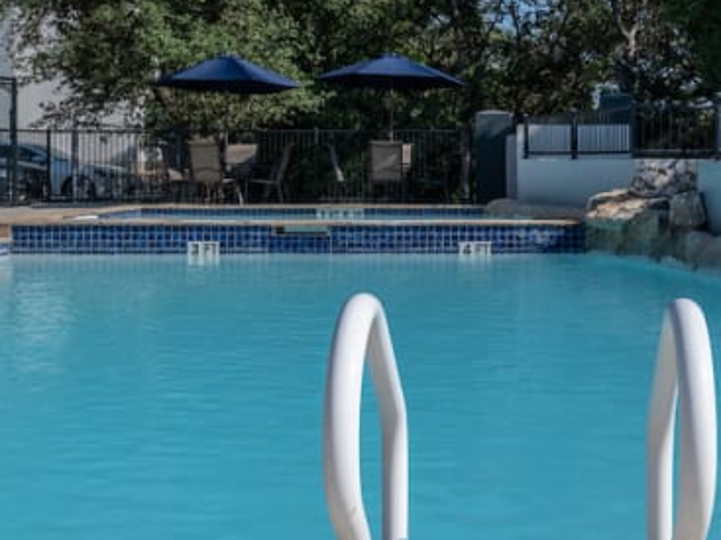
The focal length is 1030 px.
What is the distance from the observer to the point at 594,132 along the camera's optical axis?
1638 centimetres

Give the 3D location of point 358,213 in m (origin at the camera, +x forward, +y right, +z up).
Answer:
(18.48, -0.01, 1.02)

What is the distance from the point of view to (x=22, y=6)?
2209 cm

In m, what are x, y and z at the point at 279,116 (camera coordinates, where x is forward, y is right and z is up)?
(20.82, -1.57, 3.07)

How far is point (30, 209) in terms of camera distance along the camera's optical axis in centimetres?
1940

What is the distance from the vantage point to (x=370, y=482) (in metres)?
4.52

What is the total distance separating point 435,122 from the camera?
22233mm

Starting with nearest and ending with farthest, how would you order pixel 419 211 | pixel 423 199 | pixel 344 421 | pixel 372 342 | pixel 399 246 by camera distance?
pixel 344 421, pixel 372 342, pixel 399 246, pixel 419 211, pixel 423 199

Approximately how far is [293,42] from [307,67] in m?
0.74

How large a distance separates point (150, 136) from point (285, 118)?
110 inches

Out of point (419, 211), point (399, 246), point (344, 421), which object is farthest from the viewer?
point (419, 211)

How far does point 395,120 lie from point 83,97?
21.1ft

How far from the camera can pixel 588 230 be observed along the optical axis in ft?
44.5

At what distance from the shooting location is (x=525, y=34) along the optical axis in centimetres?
2236

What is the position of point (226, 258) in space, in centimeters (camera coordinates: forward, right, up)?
(1375, -169, 17)

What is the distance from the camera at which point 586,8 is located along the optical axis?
2113 cm

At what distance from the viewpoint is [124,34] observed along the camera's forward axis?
2069 centimetres

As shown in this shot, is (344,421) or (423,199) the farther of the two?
(423,199)

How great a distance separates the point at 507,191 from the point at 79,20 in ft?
31.5

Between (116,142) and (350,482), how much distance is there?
24.9 meters

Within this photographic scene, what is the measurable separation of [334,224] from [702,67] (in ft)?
27.0

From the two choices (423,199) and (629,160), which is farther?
(423,199)

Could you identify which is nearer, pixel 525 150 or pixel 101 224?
pixel 101 224
